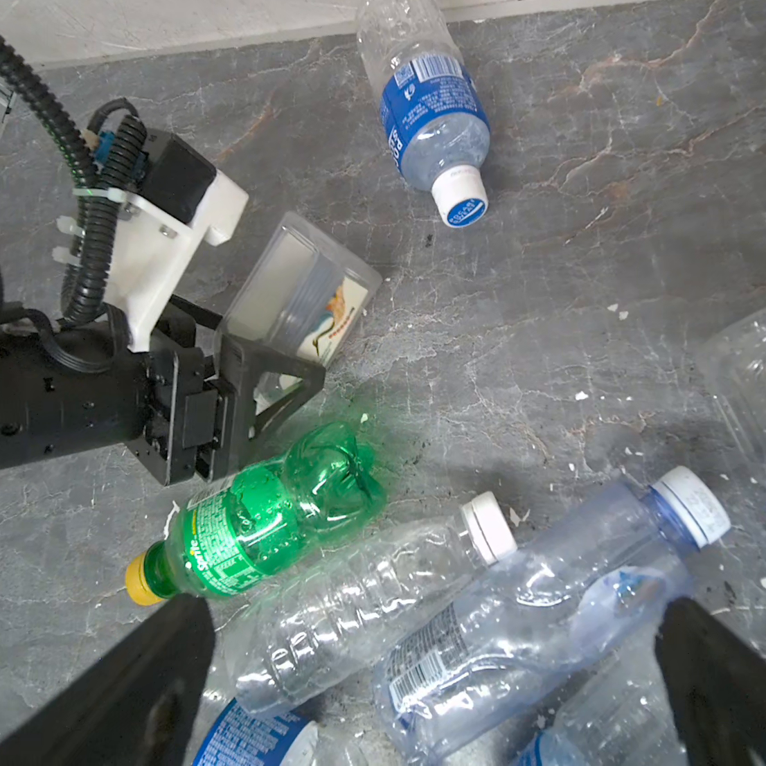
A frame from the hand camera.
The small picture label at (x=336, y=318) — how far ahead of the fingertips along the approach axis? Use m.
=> Still 0.196 meters.
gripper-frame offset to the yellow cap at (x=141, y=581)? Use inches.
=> The gripper should go 6.7 inches left, 5.9 inches down and 5.1 inches forward.
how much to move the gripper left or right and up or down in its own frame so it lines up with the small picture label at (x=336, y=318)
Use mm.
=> It's 55 millimeters left and 21 millimeters down.
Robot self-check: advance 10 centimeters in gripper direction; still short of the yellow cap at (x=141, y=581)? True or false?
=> true
